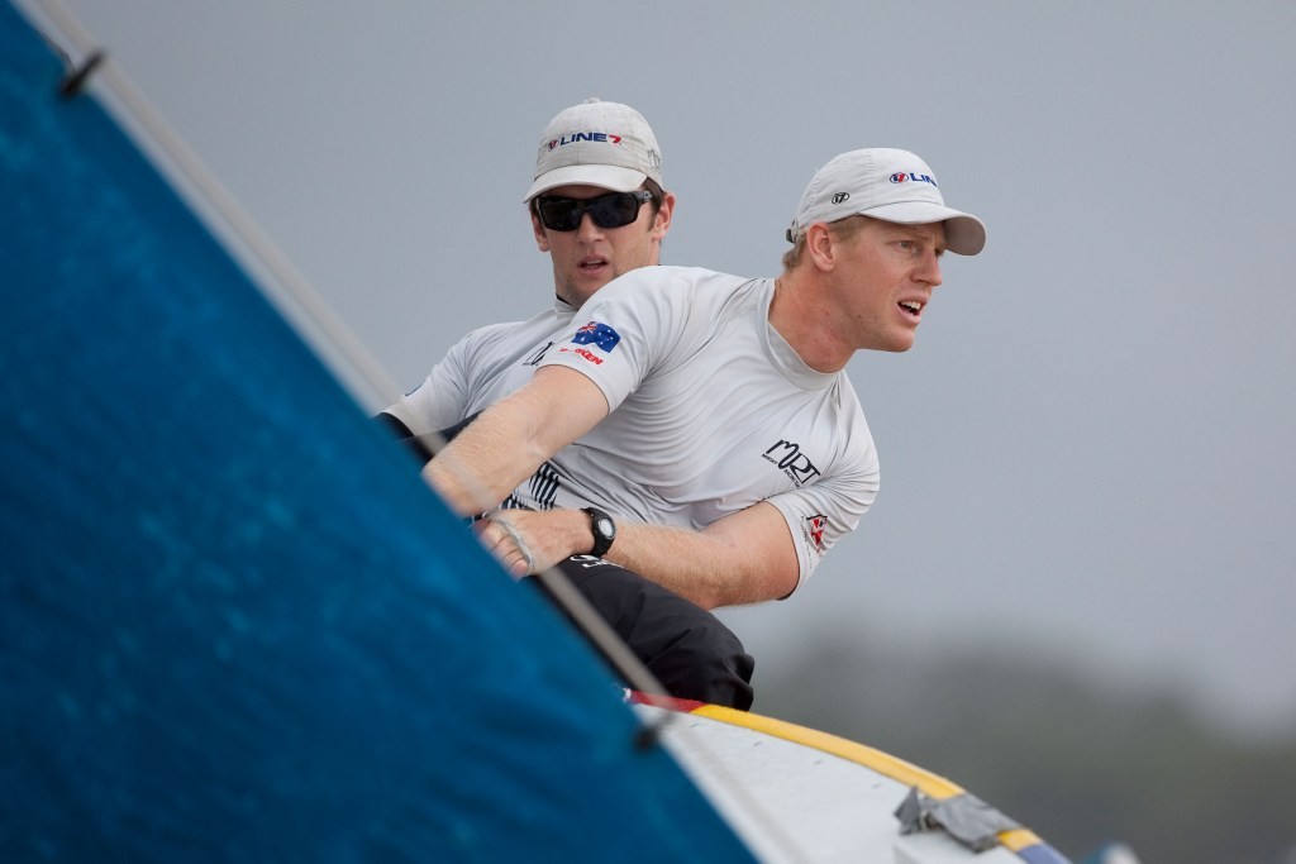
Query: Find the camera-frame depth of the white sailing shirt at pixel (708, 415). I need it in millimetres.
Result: 3239 mm.
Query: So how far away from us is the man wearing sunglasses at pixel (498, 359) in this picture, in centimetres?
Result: 354.0 cm.
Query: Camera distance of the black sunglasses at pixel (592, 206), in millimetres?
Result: 3593 mm.
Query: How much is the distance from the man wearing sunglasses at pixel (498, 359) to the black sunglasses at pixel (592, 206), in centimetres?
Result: 26.0 cm.
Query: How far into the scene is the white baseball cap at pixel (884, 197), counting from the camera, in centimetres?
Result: 329.5 cm.
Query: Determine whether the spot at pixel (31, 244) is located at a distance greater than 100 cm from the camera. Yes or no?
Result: Yes.
